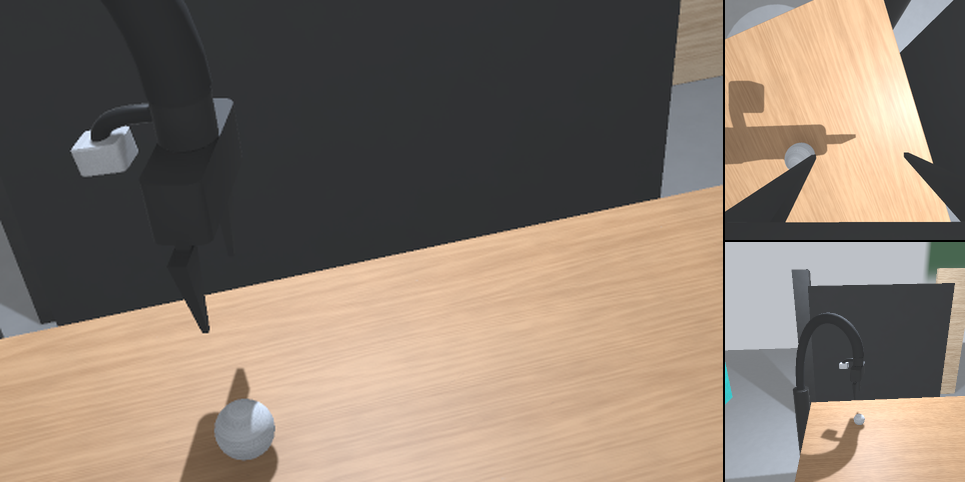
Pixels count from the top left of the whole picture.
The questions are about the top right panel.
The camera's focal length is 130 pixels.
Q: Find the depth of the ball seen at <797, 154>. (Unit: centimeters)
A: 18.4 cm
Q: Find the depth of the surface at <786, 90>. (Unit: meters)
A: 0.215 m
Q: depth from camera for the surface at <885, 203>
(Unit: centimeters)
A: 23.8 cm
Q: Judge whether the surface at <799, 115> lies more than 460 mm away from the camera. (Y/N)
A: N
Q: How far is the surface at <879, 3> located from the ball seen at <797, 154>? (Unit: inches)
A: 10.3 in
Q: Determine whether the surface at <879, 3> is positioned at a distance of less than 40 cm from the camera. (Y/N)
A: Y
